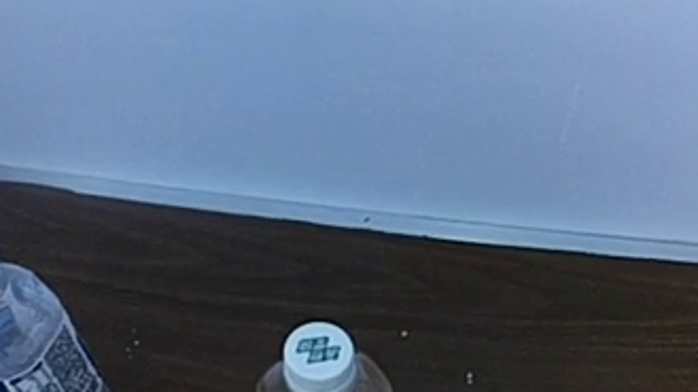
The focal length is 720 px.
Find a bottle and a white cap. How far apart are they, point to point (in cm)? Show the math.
Bottle: at (9, 337), depth: about 31.3 cm
White cap: at (317, 354), depth: about 28.7 cm
Gap in the image plane: about 16.5 cm
Depth gap = 31.3 - 28.7 = 2.6 cm
Straight-line distance = sqrt(gap in the image plane^2 + depth gap^2) = sqrt(16.5^2 + 2.6^2) = 16.7 cm
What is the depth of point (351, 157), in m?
0.579
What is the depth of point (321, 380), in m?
0.281
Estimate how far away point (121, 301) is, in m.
0.518
